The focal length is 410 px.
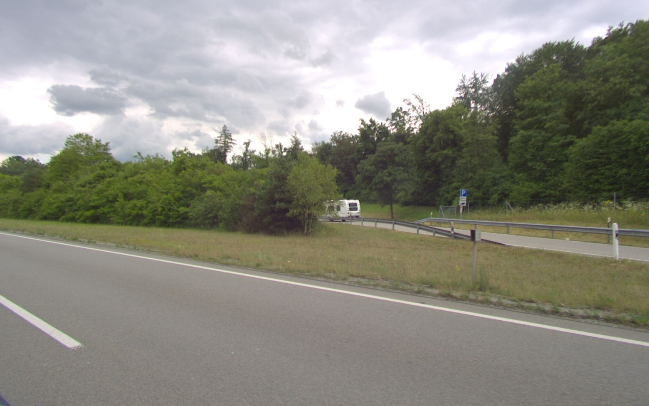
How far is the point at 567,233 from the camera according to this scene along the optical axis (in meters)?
26.6

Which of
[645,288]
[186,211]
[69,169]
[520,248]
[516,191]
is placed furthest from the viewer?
[69,169]

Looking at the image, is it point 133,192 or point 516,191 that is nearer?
point 133,192

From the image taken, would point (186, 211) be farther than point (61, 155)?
No

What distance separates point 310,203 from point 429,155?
35391mm

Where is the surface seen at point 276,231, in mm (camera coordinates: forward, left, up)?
(25541, 2949, -1668)

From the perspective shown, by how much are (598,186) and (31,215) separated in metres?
68.3

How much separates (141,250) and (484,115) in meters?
45.5

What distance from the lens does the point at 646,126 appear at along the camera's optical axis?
2924cm

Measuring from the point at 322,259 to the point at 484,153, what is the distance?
43.2 m

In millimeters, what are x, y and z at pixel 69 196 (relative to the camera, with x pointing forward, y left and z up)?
(47685, 29286, 762)

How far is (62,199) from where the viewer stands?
46963mm

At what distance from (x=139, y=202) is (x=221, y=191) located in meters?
10.7

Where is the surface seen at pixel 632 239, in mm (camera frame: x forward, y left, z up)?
(22199, -16480, -1911)

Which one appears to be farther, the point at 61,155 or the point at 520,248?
the point at 61,155

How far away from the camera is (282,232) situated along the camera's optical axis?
26.0 m

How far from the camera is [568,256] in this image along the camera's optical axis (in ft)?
42.9

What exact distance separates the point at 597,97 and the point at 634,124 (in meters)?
12.5

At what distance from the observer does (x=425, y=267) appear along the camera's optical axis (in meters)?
11.6

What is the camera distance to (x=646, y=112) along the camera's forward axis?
117 feet

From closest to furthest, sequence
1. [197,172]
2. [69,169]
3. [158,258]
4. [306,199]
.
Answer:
[158,258]
[306,199]
[197,172]
[69,169]

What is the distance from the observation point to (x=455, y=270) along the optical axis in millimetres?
10979

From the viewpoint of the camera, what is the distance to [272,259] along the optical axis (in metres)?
11.8
